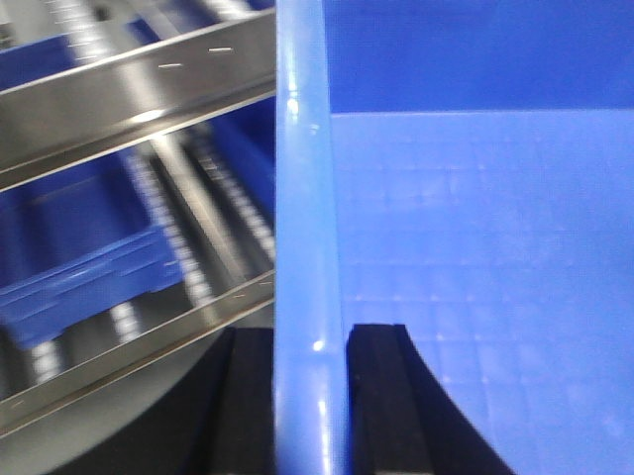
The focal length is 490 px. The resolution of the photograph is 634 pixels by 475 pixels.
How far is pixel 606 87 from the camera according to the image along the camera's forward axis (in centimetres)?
33.1

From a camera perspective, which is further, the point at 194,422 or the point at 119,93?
the point at 119,93

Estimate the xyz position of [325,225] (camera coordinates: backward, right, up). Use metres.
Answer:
(-0.111, 0.004, -0.002)

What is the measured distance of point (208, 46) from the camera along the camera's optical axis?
520mm

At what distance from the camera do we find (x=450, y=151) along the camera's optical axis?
30.7 centimetres

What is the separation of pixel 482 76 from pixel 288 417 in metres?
0.273

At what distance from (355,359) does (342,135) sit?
0.249 m

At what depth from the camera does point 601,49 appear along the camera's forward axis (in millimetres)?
311

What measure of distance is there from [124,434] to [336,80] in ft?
0.947

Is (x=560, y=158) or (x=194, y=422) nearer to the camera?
(x=194, y=422)

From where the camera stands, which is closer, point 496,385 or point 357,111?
point 496,385

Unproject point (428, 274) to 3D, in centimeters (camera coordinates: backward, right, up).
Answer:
(-28.3, 7.1, -3.3)

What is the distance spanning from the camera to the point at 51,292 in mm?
817

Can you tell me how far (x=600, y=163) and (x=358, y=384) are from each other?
0.307 m

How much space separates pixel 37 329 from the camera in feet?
2.798

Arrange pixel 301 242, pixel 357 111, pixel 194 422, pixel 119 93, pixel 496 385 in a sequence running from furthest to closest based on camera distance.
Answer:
pixel 119 93, pixel 357 111, pixel 496 385, pixel 301 242, pixel 194 422

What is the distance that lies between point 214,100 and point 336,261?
49.1cm

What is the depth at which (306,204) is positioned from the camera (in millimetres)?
108

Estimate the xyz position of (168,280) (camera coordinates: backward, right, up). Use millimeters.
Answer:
(-929, -258, -120)

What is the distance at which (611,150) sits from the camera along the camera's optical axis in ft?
1.106

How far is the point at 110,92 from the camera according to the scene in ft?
1.635

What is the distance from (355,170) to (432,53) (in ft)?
0.277

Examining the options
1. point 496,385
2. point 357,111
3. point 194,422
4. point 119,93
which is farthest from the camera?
point 119,93
